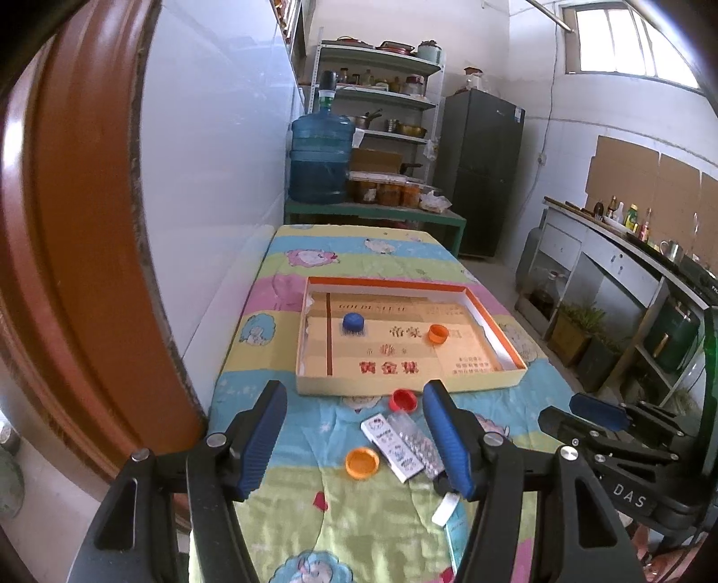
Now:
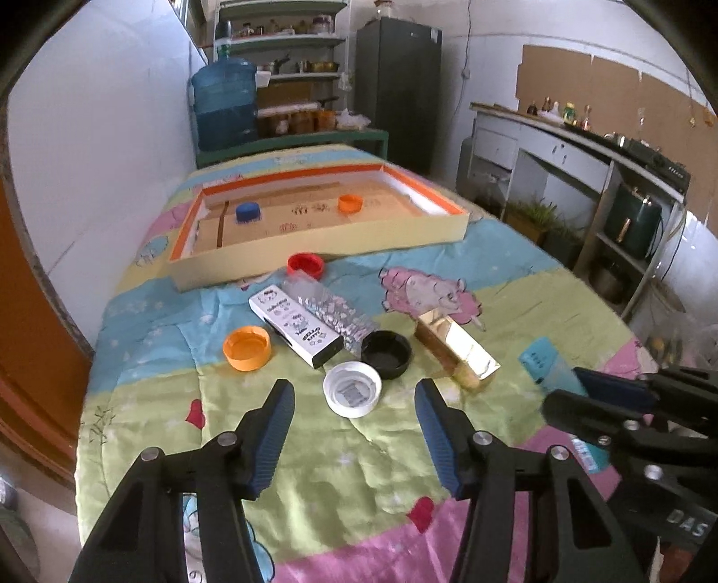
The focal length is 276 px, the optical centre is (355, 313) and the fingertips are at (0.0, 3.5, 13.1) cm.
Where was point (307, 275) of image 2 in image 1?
[408, 415]
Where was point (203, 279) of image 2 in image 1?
[321, 391]
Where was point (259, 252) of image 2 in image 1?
[369, 384]
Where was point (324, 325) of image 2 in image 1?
[415, 457]
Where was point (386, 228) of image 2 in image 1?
[466, 379]
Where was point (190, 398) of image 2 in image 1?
[316, 489]
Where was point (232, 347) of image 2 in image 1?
[350, 460]
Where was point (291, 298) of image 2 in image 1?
[393, 430]
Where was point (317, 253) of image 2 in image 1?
[413, 390]
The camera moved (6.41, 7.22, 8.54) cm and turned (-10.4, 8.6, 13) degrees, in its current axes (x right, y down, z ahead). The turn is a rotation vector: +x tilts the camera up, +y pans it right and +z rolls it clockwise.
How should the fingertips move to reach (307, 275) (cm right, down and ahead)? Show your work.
Match in image 1: (408, 415)
Lens distortion: too large to triangulate
Estimated depth ~ 19.9 cm
Right of the camera = (x - centre x) * depth / focal length = (307 - 355) * 19.9 / 276 = -3.5 cm
Down from the camera = (y - centre y) * depth / focal length = (275 - 313) * 19.9 / 276 = -2.7 cm
From the fingertips = (right, down, depth) - fingertips = (-3.5, -2.7, 19.9) - (0.0, 3.5, 13.1) = (-3.5, -6.2, 6.8) cm
Is that point where the fingertips would close? no
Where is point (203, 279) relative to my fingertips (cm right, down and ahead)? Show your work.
Match in image 1: (321, 391)
Lens distortion: too large to triangulate
Estimated depth ~ 20.8 cm
Right of the camera ~ -12.9 cm
Down from the camera ~ -2.9 cm
From the fingertips = (right, down, depth) - fingertips = (-12.9, -2.9, 20.8) - (0.0, 3.5, 13.1) = (-12.9, -6.4, 7.7) cm
Is that point where the fingertips would close? no
